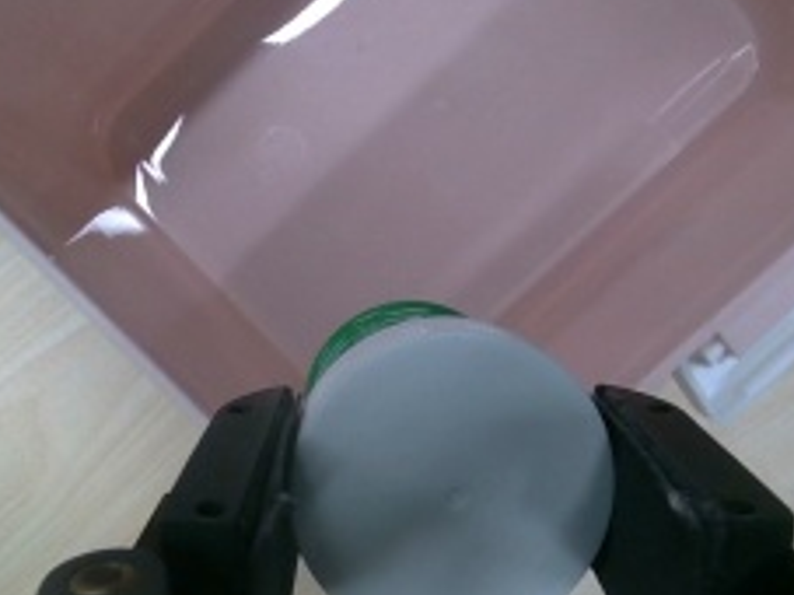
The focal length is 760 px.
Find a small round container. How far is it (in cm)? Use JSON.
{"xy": [449, 460], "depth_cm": 9.0}
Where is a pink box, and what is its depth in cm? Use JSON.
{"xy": [568, 155], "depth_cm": 27.4}
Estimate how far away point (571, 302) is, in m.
0.246
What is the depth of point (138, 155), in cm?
26.2
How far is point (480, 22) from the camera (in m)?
0.262
